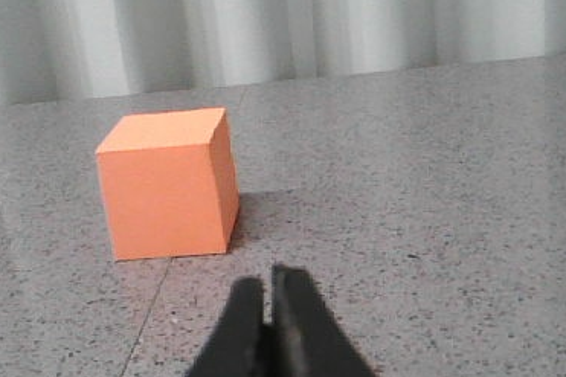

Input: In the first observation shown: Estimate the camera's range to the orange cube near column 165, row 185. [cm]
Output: 38.5
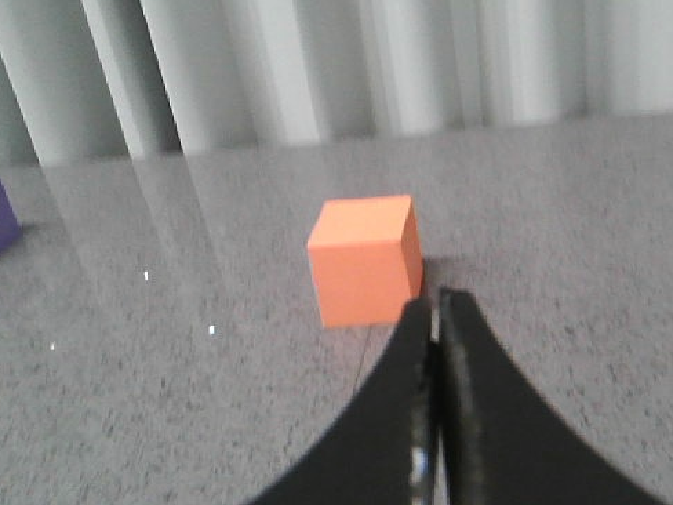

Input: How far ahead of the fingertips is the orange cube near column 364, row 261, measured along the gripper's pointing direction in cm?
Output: 27.2
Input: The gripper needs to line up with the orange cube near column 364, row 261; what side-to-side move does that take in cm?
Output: 4.4 to the left
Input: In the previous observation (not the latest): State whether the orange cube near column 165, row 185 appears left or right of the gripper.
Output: left
